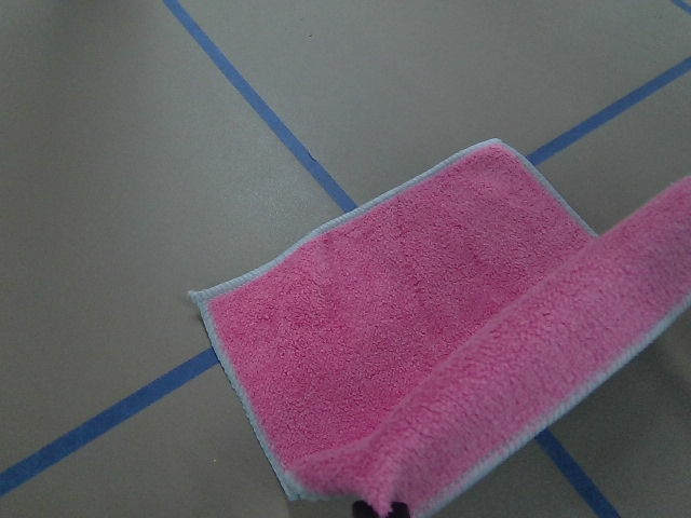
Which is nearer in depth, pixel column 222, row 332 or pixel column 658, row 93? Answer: pixel column 222, row 332
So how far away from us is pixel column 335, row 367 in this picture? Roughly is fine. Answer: 268 mm
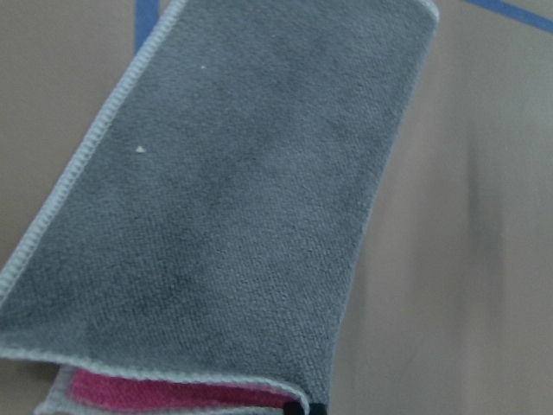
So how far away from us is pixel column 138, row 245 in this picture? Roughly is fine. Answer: 159 mm
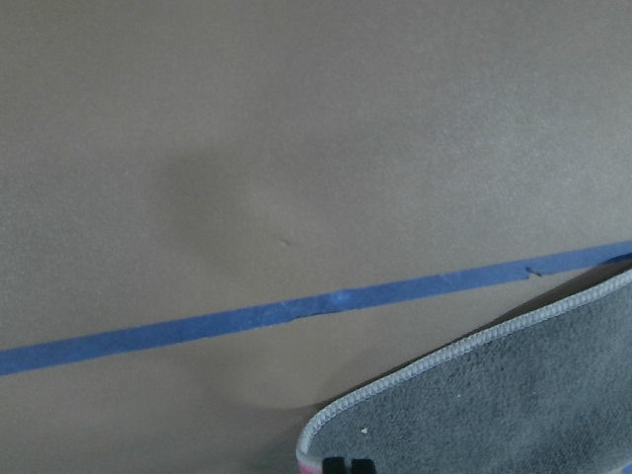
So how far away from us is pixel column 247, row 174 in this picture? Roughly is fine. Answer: 143 mm
